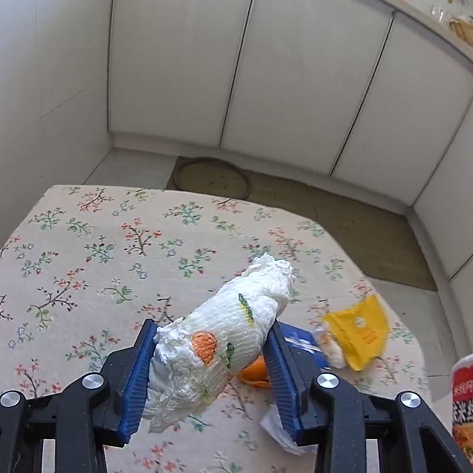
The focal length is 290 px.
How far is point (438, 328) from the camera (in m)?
0.680
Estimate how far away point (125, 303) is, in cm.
29.7
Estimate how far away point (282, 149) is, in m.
0.889
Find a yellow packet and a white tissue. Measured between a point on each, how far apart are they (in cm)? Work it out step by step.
Yellow packet: pixel (361, 329), depth ≈ 31.4 cm
White tissue: pixel (229, 329), depth ≈ 10.0 cm
Difference across the image ≈ 19.0 cm
Depth difference = 31.4 - 10.0 = 21.4 cm
Total distance = sqrt(difference across the image^2 + depth difference^2) = sqrt(19.0^2 + 21.4^2) = 28.6 cm
